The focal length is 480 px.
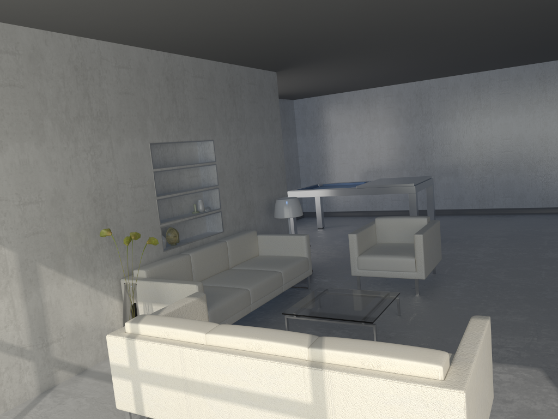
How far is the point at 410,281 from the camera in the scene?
16.8 feet

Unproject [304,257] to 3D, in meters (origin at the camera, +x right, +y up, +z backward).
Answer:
(0.27, -0.50, -5.07)

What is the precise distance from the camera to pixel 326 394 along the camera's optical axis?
6.63 feet

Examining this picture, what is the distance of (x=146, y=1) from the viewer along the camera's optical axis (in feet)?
9.88

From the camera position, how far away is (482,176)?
8.58 m

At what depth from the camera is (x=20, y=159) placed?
10.7 feet

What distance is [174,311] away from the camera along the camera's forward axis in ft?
9.92

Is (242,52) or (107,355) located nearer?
(107,355)

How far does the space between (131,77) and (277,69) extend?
7.84 ft

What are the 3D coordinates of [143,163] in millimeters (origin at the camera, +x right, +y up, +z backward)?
(-1182, 397, -4218)

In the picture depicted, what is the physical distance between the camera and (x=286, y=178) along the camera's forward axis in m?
9.84

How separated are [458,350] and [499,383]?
3.60 feet

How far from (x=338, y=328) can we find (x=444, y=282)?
1549 mm

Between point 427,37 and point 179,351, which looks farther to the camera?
point 427,37

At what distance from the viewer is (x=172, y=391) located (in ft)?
8.12

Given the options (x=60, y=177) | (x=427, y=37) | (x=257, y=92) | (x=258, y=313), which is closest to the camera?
(x=60, y=177)

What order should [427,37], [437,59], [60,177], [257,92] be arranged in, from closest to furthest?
[60,177], [427,37], [257,92], [437,59]

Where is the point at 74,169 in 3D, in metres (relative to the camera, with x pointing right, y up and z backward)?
(-1.53, 0.30, -3.62)

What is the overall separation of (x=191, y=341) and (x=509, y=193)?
24.6 feet

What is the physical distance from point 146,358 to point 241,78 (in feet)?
12.5

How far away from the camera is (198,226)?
204 inches

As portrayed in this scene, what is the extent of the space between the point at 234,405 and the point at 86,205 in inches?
83.5
